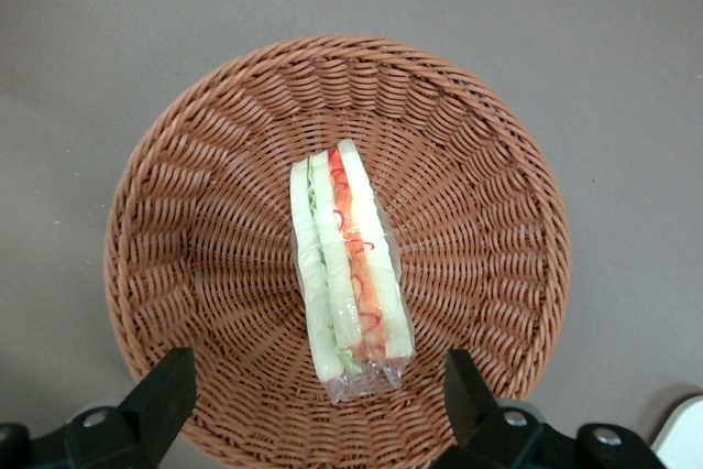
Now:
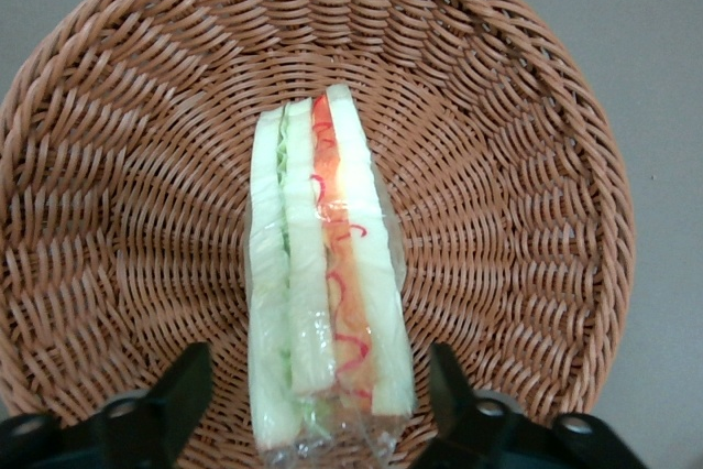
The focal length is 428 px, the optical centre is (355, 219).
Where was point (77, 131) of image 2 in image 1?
[166, 191]
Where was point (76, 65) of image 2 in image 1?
[167, 147]
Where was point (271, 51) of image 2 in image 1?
[294, 116]
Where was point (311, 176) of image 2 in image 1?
[334, 211]
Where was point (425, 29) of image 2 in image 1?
[404, 94]
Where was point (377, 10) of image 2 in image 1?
[369, 84]
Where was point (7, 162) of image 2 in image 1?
[128, 218]
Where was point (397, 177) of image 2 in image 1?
[395, 201]
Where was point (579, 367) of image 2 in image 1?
[538, 328]
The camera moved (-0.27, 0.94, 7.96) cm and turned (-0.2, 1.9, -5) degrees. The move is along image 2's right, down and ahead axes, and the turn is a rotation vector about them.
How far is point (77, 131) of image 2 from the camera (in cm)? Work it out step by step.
Same point in image 1: (166, 191)
Lens distortion: small
Without the rotation = (166, 191) rotated by (0.2, -1.9, 5) degrees = (152, 172)
Shift in x = 152 - 77 = 75 px
Pixels from centre = 152 - 355 = -203 px
Depth = (focal length * move right - pixels from centre * move ahead) / shift = (428 * (-0.27) - (-203) * 7.96) / 75 = (-115.56 - (-1615.88)) / 75 = 1500.32 / 75 = 20.0 cm
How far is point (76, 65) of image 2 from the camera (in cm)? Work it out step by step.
Same point in image 1: (167, 147)
Lens distortion: small
Without the rotation = (167, 147) rotated by (0.2, -1.9, 5) degrees = (157, 127)
Shift in x = 157 - 76 = 81 px
Pixels from centre = 157 - 355 = -198 px
Depth = (focal length * move right - pixels from centre * move ahead) / shift = (428 * (-0.27) - (-198) * 7.96) / 81 = (-115.56 - (-1576.08)) / 81 = 1460.52 / 81 = 18.0 cm
